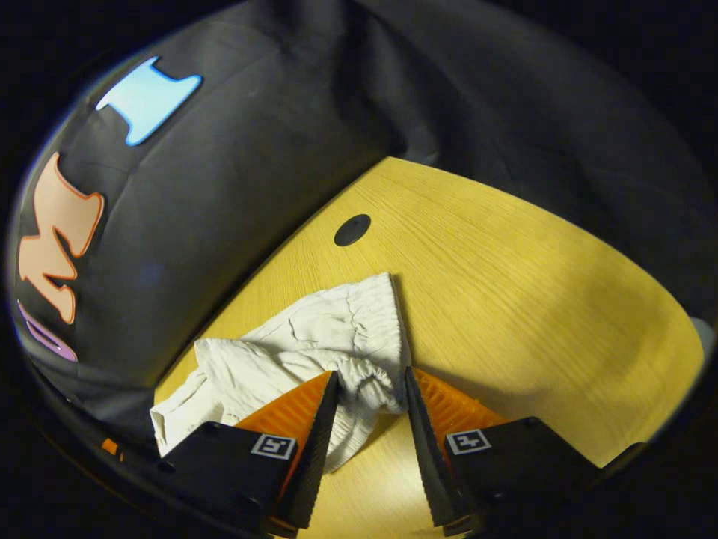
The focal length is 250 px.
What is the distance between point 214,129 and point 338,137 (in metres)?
0.197

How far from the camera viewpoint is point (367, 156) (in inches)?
14.42

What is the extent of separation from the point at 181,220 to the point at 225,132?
17.0 cm

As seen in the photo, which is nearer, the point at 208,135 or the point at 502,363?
the point at 502,363

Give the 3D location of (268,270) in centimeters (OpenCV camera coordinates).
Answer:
(-15.1, 0.1, 37.7)

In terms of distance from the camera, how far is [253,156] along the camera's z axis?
0.293 meters

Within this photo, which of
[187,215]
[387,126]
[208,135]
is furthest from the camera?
[387,126]

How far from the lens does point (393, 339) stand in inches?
6.20

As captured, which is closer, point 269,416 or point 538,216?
point 269,416

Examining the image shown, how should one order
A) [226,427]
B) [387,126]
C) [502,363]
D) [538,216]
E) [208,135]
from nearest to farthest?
[226,427], [502,363], [538,216], [208,135], [387,126]

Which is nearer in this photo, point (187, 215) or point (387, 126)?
point (187, 215)

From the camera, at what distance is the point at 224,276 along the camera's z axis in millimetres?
394

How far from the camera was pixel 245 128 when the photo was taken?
0.851ft

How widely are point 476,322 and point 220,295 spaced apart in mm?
447

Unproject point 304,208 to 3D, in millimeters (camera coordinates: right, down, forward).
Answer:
(-93, -117, 385)

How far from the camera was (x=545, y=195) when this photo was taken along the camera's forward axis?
358 mm

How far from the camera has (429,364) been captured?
0.143m

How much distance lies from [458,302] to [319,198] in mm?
311

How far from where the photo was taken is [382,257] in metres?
0.235

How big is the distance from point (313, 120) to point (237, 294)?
36.2cm

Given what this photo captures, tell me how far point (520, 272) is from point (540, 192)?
38.5 centimetres

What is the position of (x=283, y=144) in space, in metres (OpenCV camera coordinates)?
(-0.115, -0.213, 0.300)

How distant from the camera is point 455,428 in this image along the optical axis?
0.068 meters
